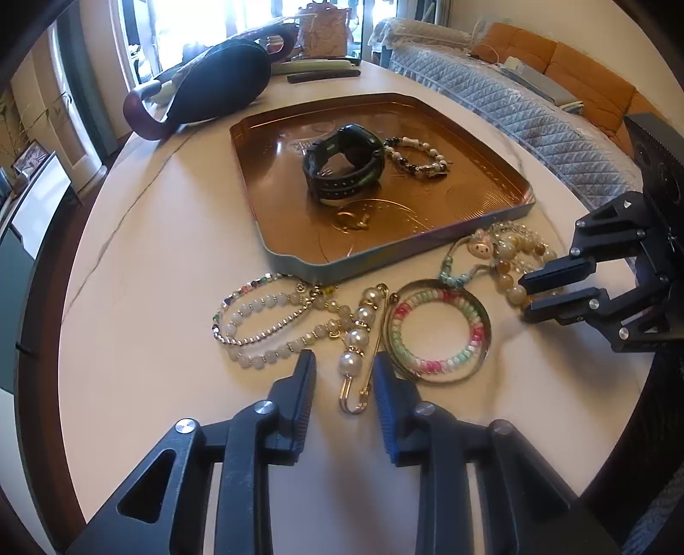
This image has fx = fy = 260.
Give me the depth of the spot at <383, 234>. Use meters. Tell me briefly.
Close to 0.173 m.
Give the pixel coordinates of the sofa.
<513, 98>
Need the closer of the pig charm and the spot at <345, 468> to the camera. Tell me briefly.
It looks like the spot at <345, 468> is nearer.
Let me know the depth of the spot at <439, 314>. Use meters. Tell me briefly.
It's roughly 0.144 m from the lens.
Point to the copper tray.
<384, 258>
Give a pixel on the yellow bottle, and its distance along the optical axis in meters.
No yellow bottle in view, so I can't say.
